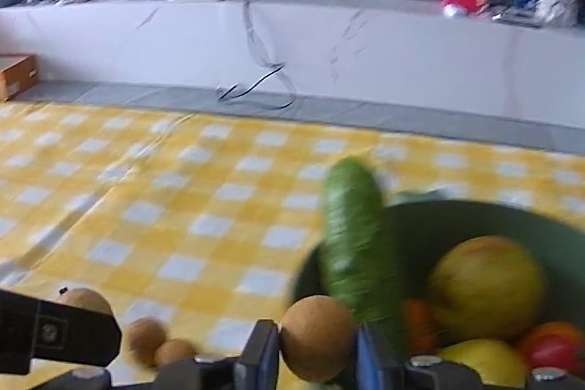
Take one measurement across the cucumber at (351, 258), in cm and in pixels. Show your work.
Real size ≈ 3.6 cm
Opposite edges: (319, 264), (394, 251)
Apparent size = √((394 - 319)² + (264 - 251)²) = 76 px
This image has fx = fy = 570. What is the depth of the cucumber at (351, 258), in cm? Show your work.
Depth = focal length · real size / apparent size = 570 · 3.6 / 76 = 27.0 cm
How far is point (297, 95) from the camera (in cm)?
183.4
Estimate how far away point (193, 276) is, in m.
0.39
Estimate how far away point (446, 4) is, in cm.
175.4
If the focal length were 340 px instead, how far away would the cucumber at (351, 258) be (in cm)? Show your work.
Depth = focal length · real size / apparent size = 340 · 3.6 / 76 = 16.1 cm
